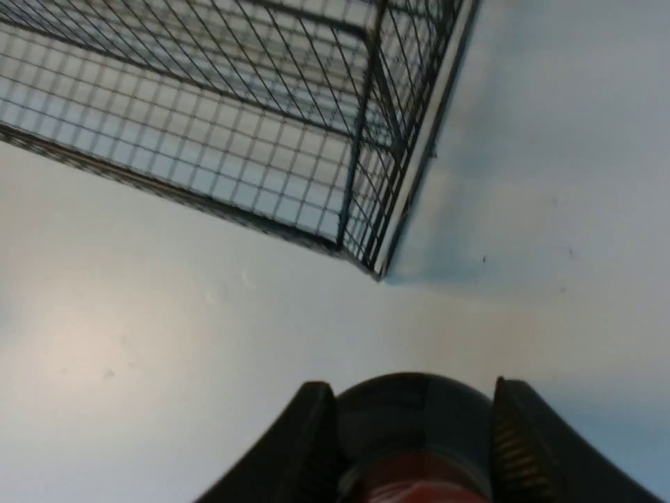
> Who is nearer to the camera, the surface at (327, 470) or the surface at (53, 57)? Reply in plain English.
The surface at (327, 470) is in front.
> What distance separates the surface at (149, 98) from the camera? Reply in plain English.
45 centimeters.
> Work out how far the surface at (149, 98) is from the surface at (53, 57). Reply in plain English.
Around 8 centimeters.
